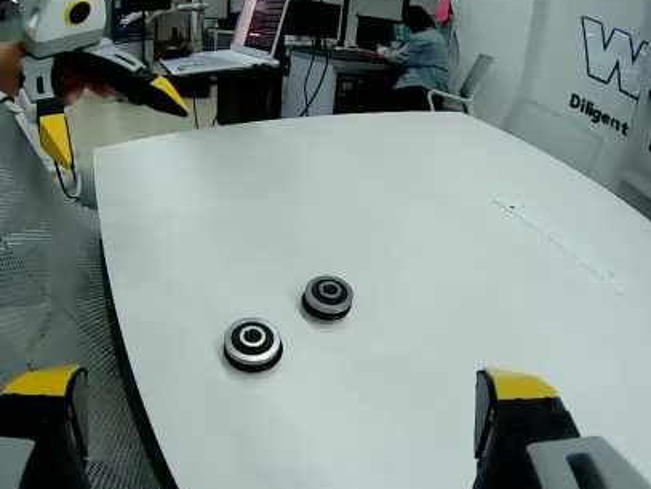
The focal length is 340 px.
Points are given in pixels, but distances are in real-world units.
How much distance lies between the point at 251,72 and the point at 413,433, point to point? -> 31.2in
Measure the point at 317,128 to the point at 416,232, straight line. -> 15.0in
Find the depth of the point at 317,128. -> 27.2in
